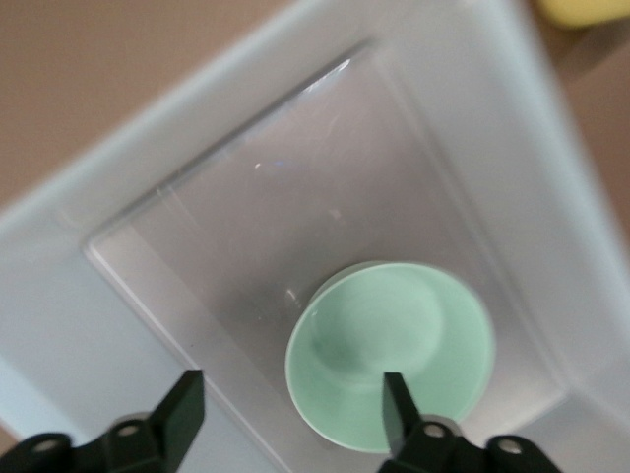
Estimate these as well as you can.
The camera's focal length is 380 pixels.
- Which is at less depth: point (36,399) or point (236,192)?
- point (36,399)
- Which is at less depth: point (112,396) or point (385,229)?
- point (112,396)
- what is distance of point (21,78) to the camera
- around 21.0 cm
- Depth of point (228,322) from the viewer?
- around 25.6 cm
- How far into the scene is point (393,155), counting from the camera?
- around 23.7 cm
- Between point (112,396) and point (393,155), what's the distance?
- around 21.3 cm
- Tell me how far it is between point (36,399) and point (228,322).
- around 10.9 cm
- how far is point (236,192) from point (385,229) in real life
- around 9.7 cm
